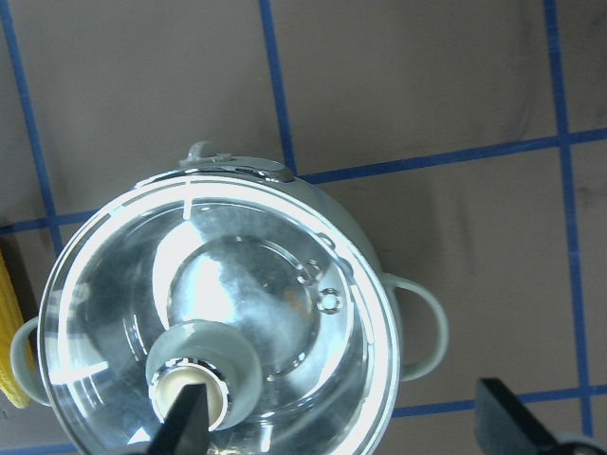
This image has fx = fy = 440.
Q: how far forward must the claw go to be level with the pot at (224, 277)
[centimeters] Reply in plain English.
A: The remaining forward travel before the fingers are even with the pot is 18.5 cm.
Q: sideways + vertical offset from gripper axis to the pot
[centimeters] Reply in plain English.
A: In its own frame, the gripper should go toward the pot by 7.6 cm to the left and 0.2 cm up.
